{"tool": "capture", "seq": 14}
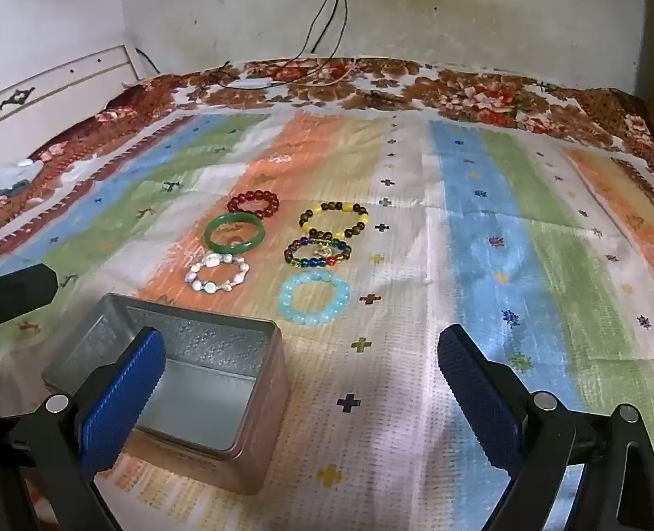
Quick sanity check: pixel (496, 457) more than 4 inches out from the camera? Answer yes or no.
no

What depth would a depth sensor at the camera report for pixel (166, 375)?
9.5 inches

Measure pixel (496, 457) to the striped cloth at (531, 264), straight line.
13.4 inches

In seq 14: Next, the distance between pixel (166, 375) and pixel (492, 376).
9.5 inches

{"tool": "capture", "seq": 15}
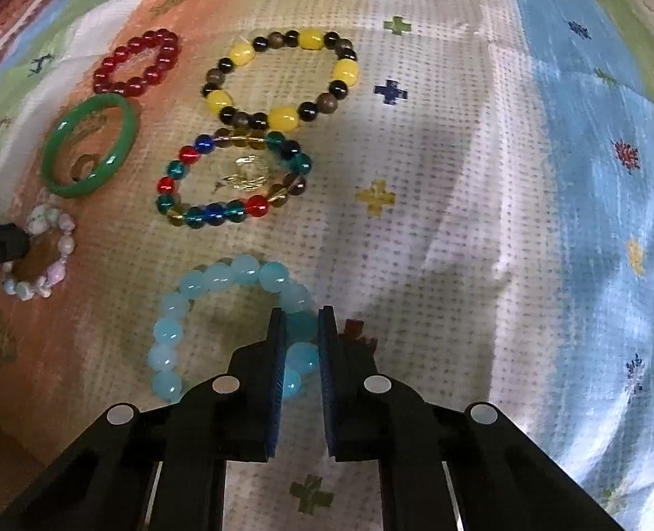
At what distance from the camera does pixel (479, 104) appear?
5.5 inches

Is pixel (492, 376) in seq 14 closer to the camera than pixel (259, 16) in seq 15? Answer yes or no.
yes

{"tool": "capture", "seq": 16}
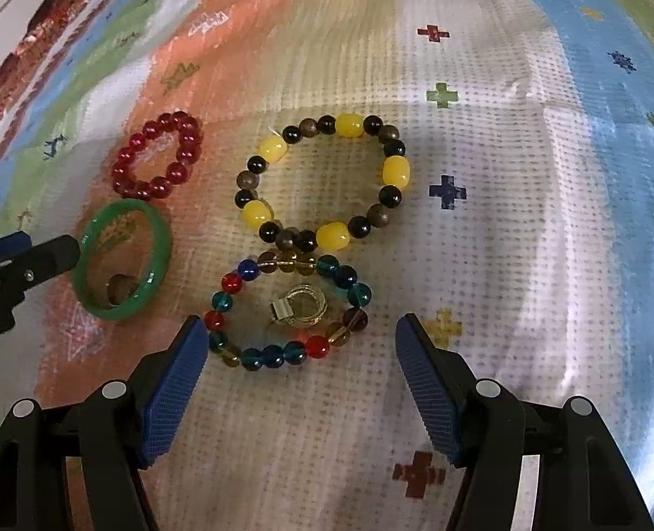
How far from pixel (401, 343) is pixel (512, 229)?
2.6 inches

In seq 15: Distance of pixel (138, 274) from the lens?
5.3 inches

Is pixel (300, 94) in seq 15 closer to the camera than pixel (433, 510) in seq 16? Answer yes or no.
no

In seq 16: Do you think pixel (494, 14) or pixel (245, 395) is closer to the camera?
pixel (245, 395)

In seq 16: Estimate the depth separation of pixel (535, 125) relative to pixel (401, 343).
0.9 inches

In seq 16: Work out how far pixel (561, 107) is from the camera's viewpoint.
5.3 inches

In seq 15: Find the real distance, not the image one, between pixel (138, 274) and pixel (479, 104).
7.0 inches

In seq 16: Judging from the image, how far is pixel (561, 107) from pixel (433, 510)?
7.6 inches

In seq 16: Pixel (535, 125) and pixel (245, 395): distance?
7.2 inches

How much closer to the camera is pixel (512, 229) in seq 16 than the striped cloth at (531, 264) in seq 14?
8.6 inches

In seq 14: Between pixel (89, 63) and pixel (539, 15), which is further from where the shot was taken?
pixel (89, 63)

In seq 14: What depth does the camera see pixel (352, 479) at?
7.1 inches

